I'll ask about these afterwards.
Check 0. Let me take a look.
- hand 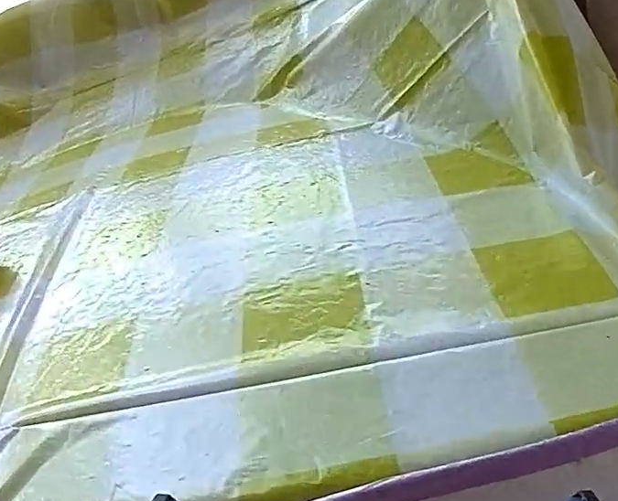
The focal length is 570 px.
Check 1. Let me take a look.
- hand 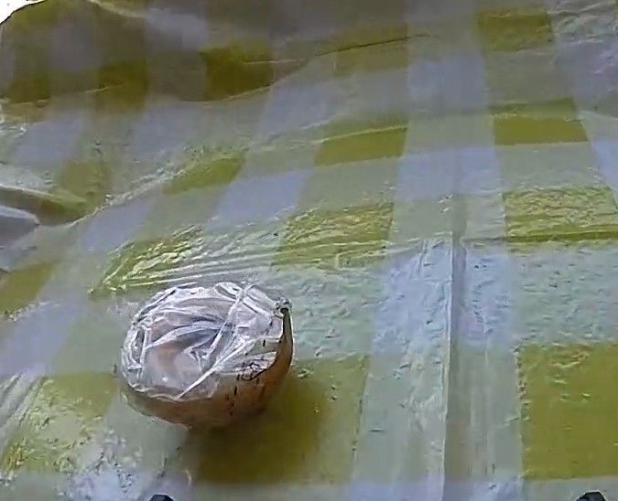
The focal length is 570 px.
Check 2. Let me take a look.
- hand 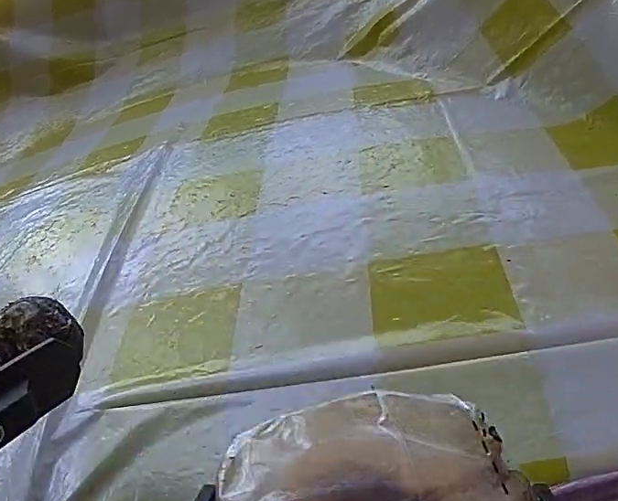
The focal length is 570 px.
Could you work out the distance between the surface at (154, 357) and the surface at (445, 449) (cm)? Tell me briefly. Looks like 16.1cm.
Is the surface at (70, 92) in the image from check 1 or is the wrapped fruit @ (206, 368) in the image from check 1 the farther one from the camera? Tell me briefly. That's the surface at (70, 92) in the image from check 1.
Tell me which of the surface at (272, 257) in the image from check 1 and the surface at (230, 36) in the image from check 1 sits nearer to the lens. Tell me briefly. The surface at (272, 257) in the image from check 1 is closer.
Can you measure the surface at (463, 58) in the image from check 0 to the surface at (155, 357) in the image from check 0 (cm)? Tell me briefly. It's about 27.4cm.
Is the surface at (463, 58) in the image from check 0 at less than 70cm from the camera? Yep.
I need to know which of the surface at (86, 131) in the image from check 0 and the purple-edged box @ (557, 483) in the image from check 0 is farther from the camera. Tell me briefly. That would be the surface at (86, 131) in the image from check 0.
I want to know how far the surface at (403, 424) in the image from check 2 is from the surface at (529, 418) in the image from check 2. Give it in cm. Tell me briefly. About 8.0cm, straight-line.
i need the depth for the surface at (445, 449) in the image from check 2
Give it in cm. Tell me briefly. About 10.1cm.
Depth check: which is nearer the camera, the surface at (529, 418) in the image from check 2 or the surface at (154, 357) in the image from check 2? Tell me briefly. The surface at (529, 418) in the image from check 2, it seems.
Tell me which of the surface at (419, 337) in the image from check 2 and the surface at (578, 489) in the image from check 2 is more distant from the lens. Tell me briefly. It's the surface at (419, 337) in the image from check 2.
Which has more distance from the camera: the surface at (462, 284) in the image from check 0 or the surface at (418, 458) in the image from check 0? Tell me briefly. Probably the surface at (462, 284) in the image from check 0.
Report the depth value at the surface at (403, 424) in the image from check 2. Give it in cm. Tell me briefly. Roughly 10.7cm from the viewpoint.
